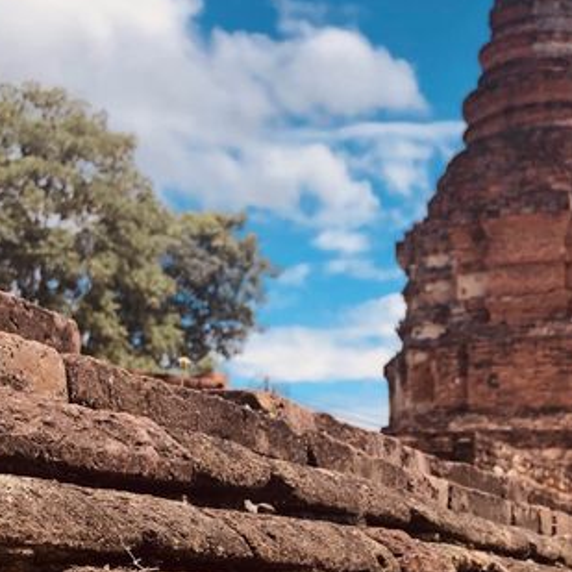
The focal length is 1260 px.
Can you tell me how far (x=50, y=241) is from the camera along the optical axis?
2395cm

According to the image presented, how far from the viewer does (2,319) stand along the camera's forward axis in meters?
3.13

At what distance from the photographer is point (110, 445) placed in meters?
2.76

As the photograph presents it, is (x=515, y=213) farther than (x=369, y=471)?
Yes

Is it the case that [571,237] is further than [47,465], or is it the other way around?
[571,237]

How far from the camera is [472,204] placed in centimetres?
2315

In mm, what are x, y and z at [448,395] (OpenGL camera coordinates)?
(2786, -1863, -21468)

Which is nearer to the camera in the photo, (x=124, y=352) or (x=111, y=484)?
(x=111, y=484)

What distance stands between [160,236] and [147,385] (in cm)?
2336

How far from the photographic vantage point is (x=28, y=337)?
10.5ft

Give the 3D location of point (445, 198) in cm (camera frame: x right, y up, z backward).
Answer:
(300, 164, -2387)

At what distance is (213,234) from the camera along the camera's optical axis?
29.0 m

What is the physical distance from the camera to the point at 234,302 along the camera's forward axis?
29.5 metres

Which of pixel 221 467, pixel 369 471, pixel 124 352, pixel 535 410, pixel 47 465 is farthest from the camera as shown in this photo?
pixel 124 352

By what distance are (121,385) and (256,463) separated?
1.32 feet

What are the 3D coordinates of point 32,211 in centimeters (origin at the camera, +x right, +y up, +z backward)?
(-471, 136, -2428)

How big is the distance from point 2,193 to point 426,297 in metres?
8.23

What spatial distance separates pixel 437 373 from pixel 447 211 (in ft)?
10.7

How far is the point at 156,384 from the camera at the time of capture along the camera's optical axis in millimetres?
3272

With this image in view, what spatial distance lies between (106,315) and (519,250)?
7.69m

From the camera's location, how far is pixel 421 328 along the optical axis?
2288cm

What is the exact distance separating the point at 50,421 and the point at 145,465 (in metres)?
0.27

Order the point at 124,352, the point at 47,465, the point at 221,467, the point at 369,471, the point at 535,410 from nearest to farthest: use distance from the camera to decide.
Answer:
1. the point at 47,465
2. the point at 221,467
3. the point at 369,471
4. the point at 535,410
5. the point at 124,352
